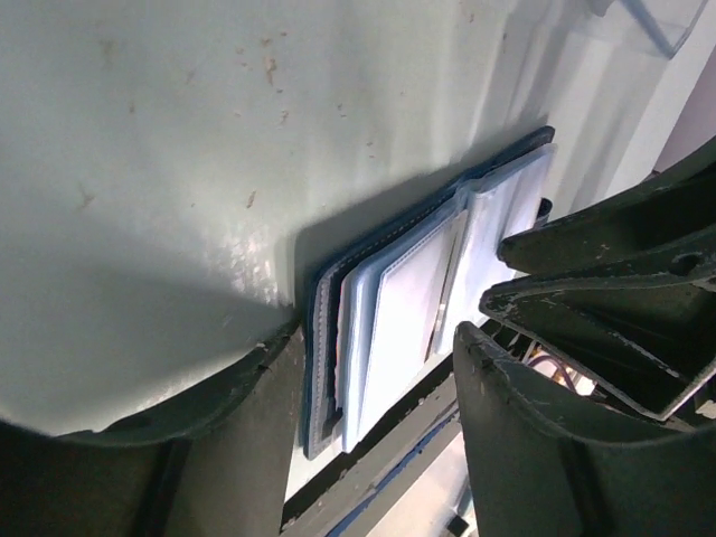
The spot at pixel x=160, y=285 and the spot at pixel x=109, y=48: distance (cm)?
About 4.8 cm.
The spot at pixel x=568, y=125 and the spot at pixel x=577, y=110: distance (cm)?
About 0.9 cm.
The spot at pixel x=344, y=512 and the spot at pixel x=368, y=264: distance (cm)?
About 19.6 cm.
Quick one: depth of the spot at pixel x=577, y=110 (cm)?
25.2 cm or so.
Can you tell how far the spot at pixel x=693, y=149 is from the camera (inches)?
Around 22.1 in.
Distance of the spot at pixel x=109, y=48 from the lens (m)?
Close to 0.075 m.
